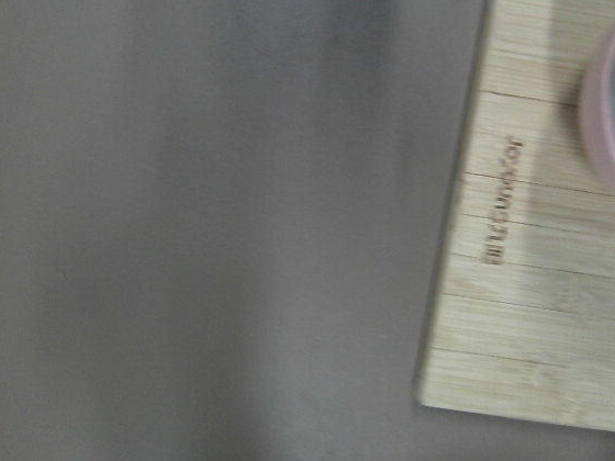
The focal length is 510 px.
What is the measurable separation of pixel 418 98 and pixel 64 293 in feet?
0.756

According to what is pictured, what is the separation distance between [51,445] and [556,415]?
0.290 m

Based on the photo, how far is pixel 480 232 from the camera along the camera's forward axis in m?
0.280

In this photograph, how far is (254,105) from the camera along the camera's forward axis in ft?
0.938

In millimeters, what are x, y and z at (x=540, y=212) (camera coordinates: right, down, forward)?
(128, -10, 281)

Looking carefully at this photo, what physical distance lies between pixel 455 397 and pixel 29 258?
25.3 centimetres

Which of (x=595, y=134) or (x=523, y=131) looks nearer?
(x=595, y=134)

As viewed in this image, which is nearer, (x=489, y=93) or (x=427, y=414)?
(x=489, y=93)

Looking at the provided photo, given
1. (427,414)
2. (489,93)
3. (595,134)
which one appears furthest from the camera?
(427,414)

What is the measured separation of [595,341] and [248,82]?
0.796 ft

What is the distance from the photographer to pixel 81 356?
11.40 inches

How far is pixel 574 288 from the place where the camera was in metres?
0.284

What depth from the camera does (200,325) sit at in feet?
0.957

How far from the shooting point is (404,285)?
0.969ft

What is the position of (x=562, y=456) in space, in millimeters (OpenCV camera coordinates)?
(152, 135, 306)

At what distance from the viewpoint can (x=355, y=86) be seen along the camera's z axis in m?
0.288

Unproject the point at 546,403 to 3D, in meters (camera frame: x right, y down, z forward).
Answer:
(0.134, 0.097, 0.288)

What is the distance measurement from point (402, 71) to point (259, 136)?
0.089m

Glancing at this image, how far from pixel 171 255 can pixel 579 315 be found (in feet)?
0.758

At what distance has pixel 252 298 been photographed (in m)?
0.292

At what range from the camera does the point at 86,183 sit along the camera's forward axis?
28.4 cm

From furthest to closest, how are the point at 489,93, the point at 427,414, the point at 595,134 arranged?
1. the point at 427,414
2. the point at 489,93
3. the point at 595,134

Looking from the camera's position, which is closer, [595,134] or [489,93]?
[595,134]
